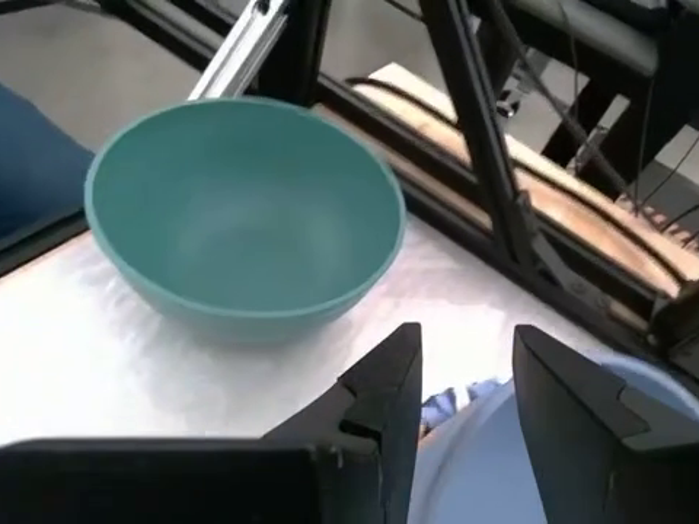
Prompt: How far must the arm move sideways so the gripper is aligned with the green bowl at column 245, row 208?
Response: Left 0.12 m.

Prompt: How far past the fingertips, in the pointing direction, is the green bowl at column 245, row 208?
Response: Approx. 0.19 m.

